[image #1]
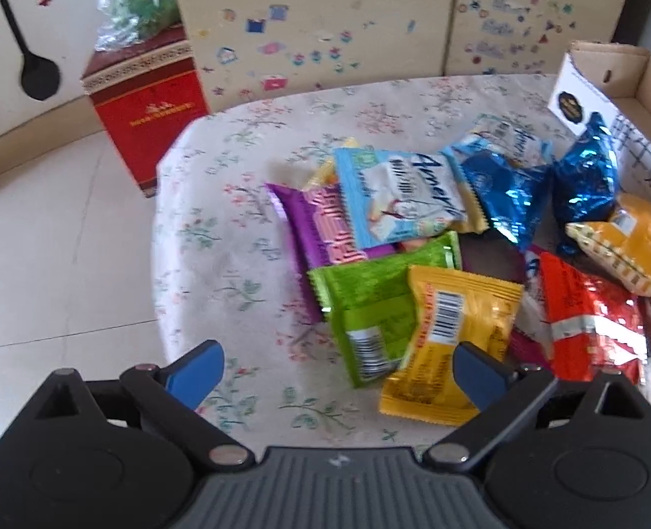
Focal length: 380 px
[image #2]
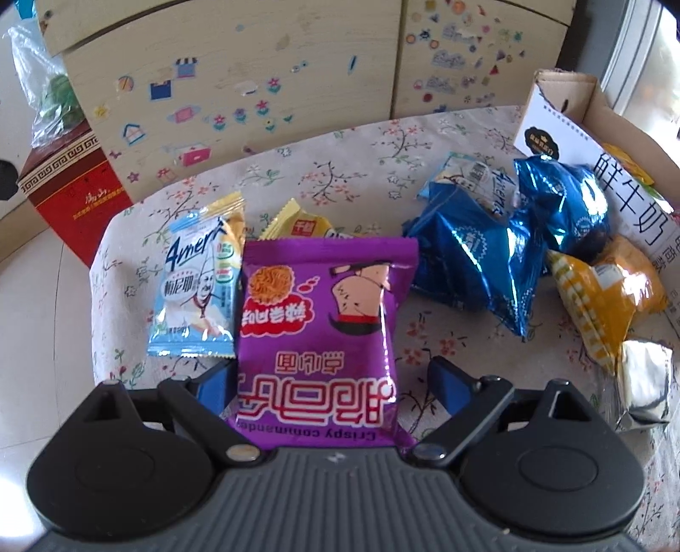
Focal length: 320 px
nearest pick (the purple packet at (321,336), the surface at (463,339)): purple packet at (321,336)
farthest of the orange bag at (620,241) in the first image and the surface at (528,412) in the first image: orange bag at (620,241) in the first image
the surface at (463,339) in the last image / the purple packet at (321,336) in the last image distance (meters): 0.084
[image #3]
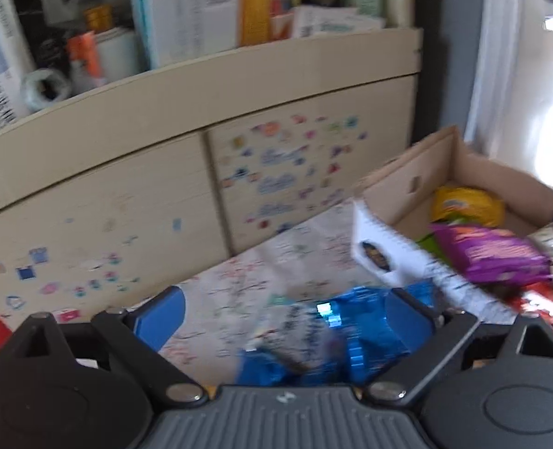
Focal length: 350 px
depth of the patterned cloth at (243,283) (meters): 0.338
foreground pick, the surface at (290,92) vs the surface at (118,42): surface at (118,42)
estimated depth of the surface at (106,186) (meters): 0.255
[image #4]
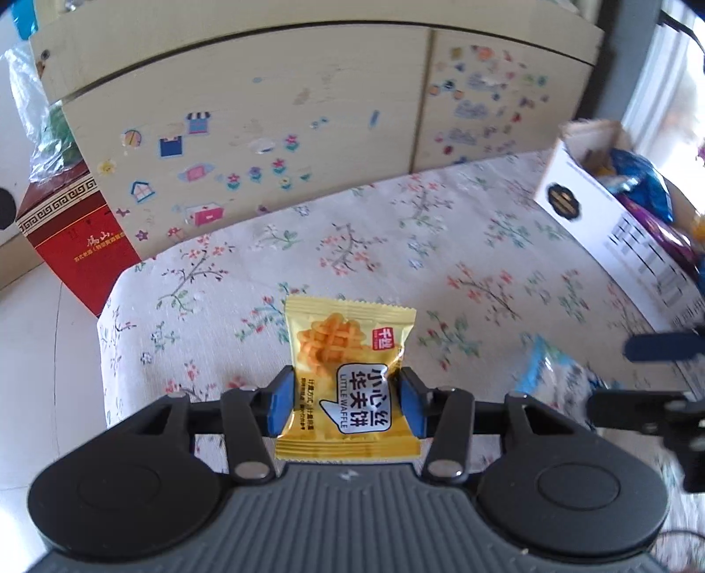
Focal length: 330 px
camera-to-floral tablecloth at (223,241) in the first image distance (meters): 0.265
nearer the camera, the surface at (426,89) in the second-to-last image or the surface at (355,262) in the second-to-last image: surface at (355,262) in the second-to-last image
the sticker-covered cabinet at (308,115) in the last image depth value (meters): 0.214
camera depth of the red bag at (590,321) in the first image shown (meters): 0.165
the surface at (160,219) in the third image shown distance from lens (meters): 0.299
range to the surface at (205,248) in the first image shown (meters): 0.263
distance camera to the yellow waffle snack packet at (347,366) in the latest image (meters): 0.141
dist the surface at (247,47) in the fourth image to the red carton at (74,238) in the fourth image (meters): 0.386
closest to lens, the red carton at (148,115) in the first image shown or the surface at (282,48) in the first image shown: surface at (282,48) in the first image shown
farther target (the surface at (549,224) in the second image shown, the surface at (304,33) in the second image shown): surface at (304,33) in the second image shown
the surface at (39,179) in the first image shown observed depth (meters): 0.756
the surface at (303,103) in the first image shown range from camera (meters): 0.356
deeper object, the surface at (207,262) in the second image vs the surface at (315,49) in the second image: surface at (315,49) in the second image
